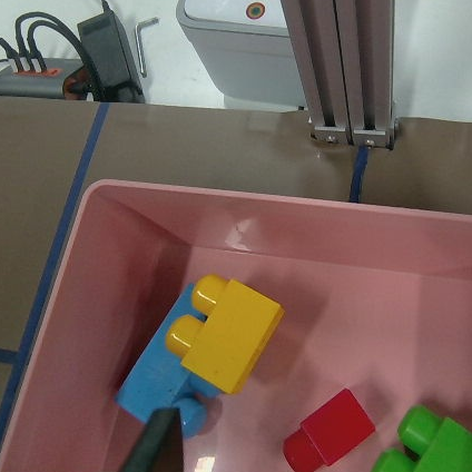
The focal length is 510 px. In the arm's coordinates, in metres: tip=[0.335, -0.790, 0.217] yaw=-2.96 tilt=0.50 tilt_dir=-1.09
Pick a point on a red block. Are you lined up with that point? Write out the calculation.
Red block: at (338, 425)
Spot straight below the gripper: (365, 426)
Offset right in the picture ≈ -0.016 m
Offset up in the picture ≈ 0.000 m
Picture right, in the arm's axes = (cos(yaw), sin(yaw)) = (cos(-2.96), sin(-2.96)) = (-0.984, -0.181)
Picture up, in the arm's axes = (-sin(yaw), cos(yaw)) = (0.181, -0.984)
Move = offset right × picture right + offset up × picture up = -0.016 × (-0.984, -0.181) + 0.000 × (0.181, -0.984) = (0.016, 0.003) m
New position = tip + move = (0.335, -0.790) + (0.016, 0.003) = (0.351, -0.787) m
Length of the move = √(0.016² + 0.003²) = 0.016 m
Lined up (within 0.02 m)? 0.016 < 0.02, so yes
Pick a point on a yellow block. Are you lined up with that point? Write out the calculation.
Yellow block: at (220, 350)
Spot straight below the gripper: (365, 426)
Offset right in the picture ≈ -0.085 m
Offset up in the picture ≈ 0.045 m
Picture right, in the arm's axes = (cos(yaw), sin(yaw)) = (cos(-2.96), sin(-2.96)) = (-0.984, -0.181)
Picture up, in the arm's axes = (-sin(yaw), cos(yaw)) = (0.181, -0.984)
Move = offset right × picture right + offset up × picture up = -0.085 × (-0.984, -0.181) + 0.045 × (0.181, -0.984) = (0.092, -0.029) m
New position = tip + move = (0.335, -0.790) + (0.092, -0.029) = (0.427, -0.819) m
Length of the move = √(0.092² + (-0.029)²) = 0.096 m
Lined up (within 0.02 m)? 0.096 ≥ 0.02, so no
